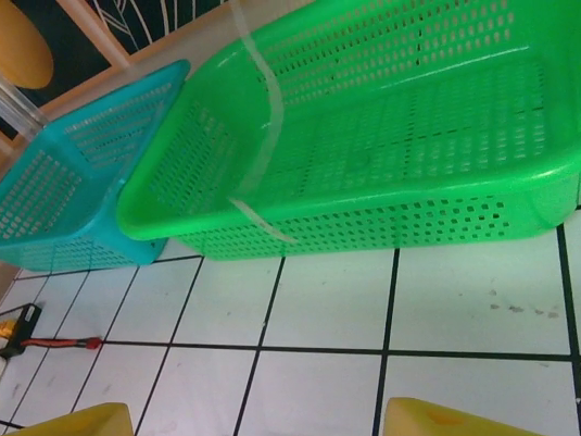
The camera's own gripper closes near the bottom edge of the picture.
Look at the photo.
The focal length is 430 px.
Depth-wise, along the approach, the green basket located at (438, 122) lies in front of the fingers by 31.1 cm.
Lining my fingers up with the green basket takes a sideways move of 16.0 cm right.
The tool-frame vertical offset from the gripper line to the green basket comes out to 2.0 cm up.
